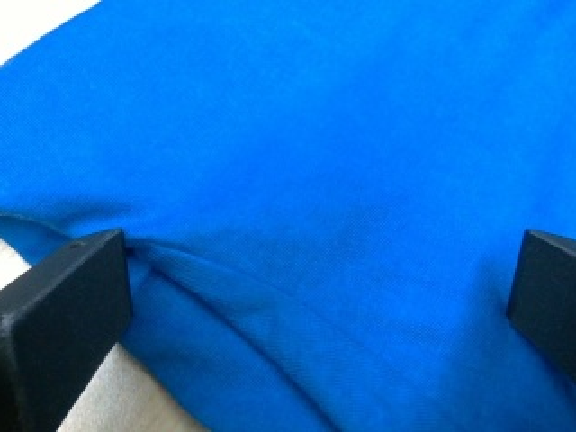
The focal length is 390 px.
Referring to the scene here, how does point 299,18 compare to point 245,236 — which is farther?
point 299,18

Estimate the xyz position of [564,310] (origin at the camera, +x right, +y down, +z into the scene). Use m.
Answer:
(0.052, 0.018, 0.074)

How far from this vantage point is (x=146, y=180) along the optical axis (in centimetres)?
9.0

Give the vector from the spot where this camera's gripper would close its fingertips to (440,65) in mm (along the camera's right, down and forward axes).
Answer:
(37, -52, 2)

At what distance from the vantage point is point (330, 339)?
8.3 cm

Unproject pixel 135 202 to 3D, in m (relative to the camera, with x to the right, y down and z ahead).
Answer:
(-0.034, -0.003, 0.088)

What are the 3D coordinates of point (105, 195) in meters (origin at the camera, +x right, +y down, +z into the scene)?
(-0.041, -0.005, 0.087)

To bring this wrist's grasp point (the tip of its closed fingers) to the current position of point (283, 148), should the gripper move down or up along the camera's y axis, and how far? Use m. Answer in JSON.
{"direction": "up", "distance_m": 0.024}

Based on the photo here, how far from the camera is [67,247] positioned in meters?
0.073

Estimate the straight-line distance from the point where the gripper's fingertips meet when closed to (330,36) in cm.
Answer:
6.0

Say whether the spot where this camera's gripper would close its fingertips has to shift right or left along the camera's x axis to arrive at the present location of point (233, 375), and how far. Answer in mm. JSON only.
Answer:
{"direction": "left", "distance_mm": 20}

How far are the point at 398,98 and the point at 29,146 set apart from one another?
3.69 inches

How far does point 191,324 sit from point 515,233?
0.079 meters

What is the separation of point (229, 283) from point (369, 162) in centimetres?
4.7

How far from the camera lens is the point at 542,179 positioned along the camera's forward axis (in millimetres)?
101

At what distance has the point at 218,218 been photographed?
0.088m

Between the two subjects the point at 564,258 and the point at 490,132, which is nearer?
the point at 564,258

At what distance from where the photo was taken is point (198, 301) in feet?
0.281

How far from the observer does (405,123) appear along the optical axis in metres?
0.106

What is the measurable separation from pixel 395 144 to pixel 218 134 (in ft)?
0.150

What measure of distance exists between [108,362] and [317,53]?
96 mm

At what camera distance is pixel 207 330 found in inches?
3.29

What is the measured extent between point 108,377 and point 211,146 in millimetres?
59

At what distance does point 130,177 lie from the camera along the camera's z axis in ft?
0.294
